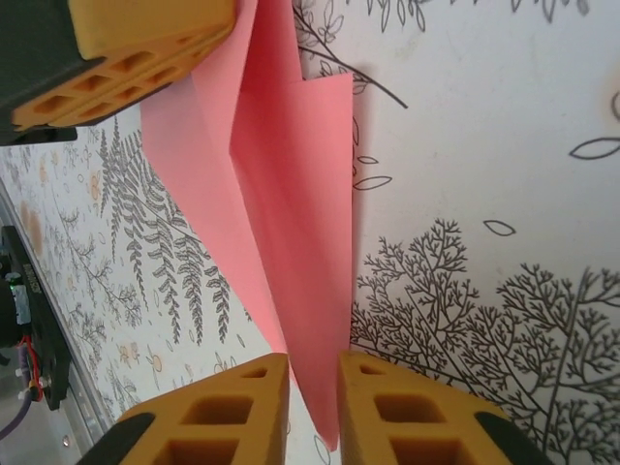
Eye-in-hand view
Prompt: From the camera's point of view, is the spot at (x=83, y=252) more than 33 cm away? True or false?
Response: false

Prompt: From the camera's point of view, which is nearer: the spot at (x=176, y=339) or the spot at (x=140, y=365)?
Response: spot at (x=176, y=339)

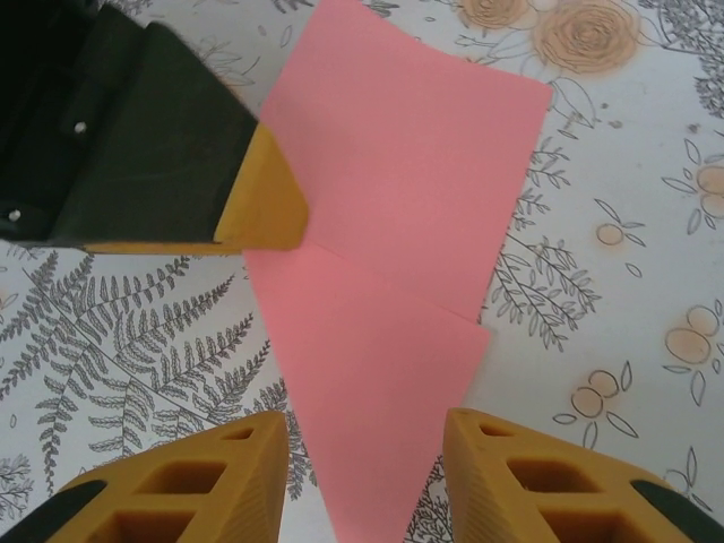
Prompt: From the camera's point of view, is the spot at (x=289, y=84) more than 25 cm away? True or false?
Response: false

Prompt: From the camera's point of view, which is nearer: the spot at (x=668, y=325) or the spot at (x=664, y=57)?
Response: spot at (x=668, y=325)

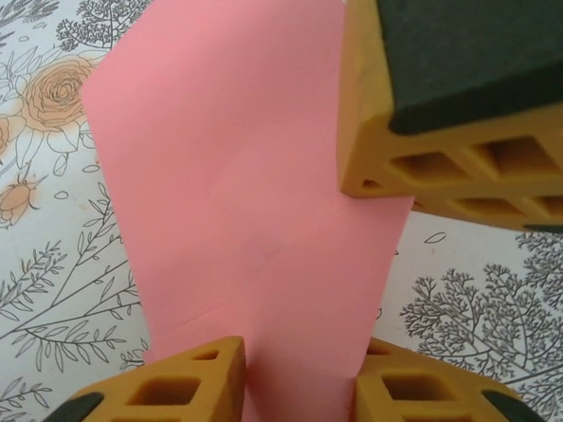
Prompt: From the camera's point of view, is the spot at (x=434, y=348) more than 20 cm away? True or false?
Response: false

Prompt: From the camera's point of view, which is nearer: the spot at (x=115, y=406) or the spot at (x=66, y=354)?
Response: spot at (x=115, y=406)

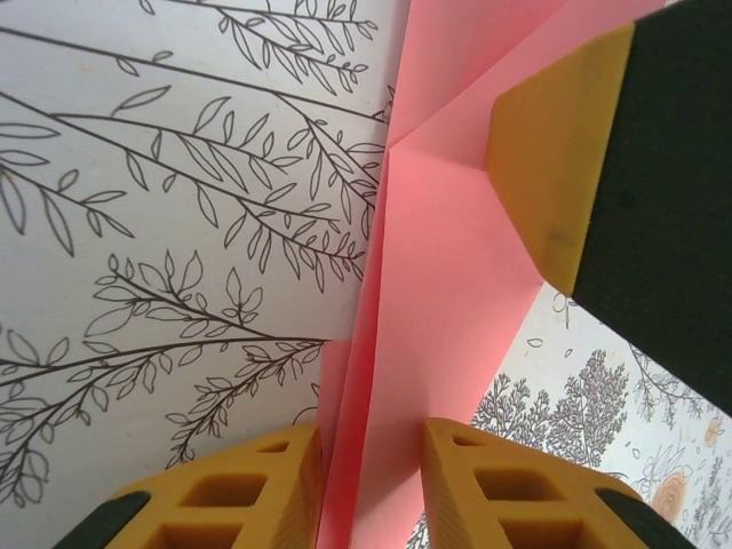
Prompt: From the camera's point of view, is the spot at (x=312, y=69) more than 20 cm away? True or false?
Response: false

